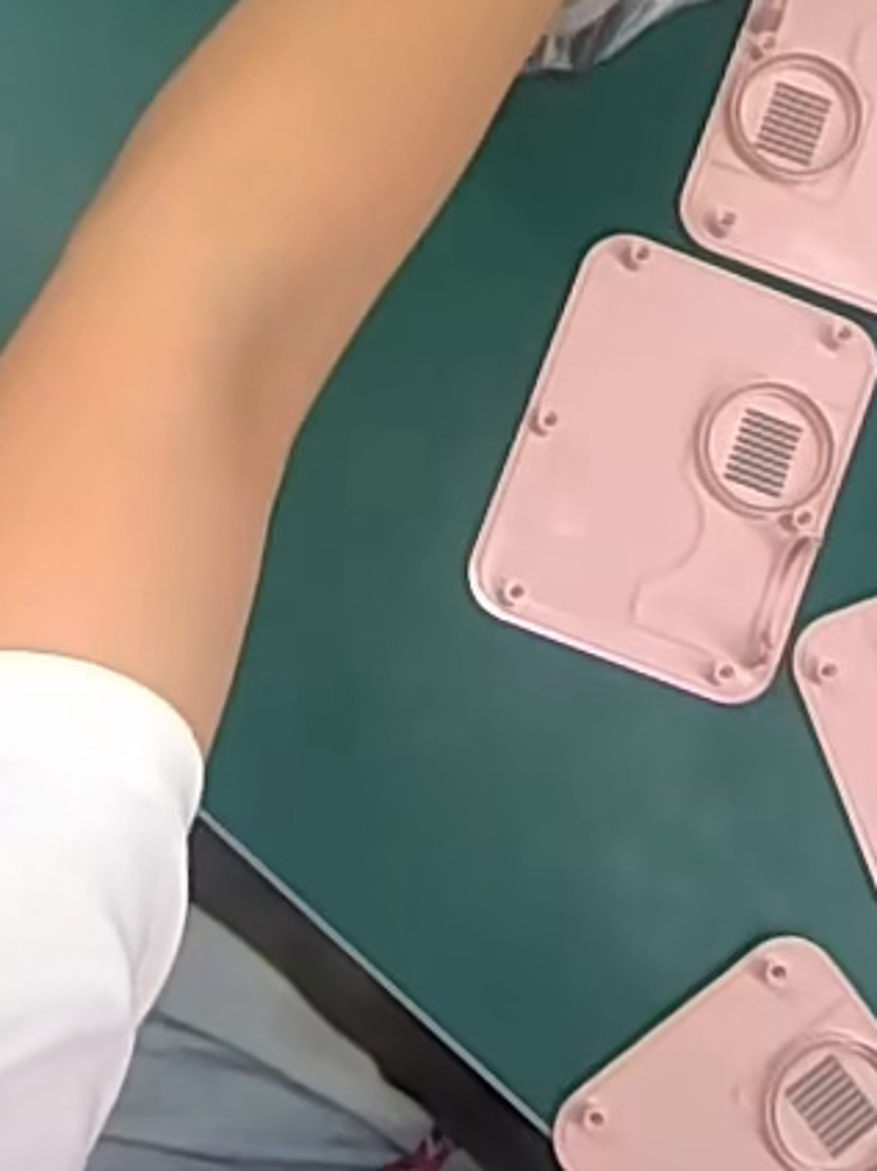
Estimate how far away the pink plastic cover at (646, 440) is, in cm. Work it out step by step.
Edge pixels: (746, 279), (600, 659)
True size ≈ 12.3 cm
Size in the image = √((746 − 600)² + (659 − 279)²) = 407 px
Focal length ≈ 1570 px
Distance from the camera = focal length × true size / size in the image = 1570 × 12.3 / 407 = 47.4 cm
